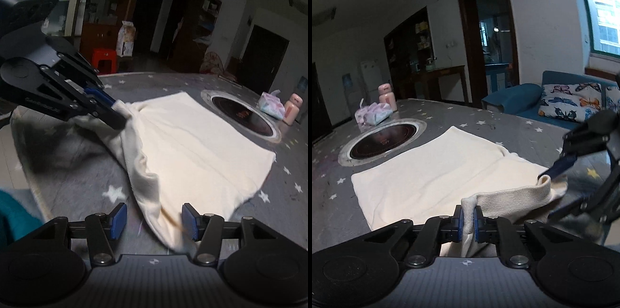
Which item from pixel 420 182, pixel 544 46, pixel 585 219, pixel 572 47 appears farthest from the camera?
pixel 544 46

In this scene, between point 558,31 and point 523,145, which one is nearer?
point 523,145

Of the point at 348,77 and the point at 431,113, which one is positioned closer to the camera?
the point at 431,113

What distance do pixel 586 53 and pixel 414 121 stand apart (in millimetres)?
1962

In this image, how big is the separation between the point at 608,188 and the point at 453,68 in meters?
2.62

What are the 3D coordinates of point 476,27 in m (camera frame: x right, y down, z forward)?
(0.145, -1.930, 2.174)

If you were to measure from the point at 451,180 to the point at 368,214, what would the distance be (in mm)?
148

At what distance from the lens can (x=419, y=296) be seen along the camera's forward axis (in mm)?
39

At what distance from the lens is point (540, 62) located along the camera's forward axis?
1.64 meters

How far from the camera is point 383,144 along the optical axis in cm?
49.4

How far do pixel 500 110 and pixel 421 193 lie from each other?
1.16 meters

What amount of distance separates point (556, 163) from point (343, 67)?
16.639 feet

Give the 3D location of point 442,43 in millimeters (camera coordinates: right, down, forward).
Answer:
(-398, -1902, 2556)

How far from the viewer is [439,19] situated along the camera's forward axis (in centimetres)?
231.7

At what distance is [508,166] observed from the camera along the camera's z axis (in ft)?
0.89

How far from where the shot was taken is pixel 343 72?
3379 mm

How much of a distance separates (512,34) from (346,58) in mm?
4111

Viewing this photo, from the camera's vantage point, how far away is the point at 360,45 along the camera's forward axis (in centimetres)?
339.1

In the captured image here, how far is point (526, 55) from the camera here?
1.72 meters

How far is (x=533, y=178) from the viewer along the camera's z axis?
0.801ft

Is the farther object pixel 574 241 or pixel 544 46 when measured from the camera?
pixel 544 46

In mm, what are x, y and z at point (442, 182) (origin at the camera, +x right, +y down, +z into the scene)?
(-38, 47, 282)

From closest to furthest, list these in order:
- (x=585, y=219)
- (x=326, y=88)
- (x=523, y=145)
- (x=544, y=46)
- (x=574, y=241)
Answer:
(x=574, y=241)
(x=585, y=219)
(x=523, y=145)
(x=544, y=46)
(x=326, y=88)
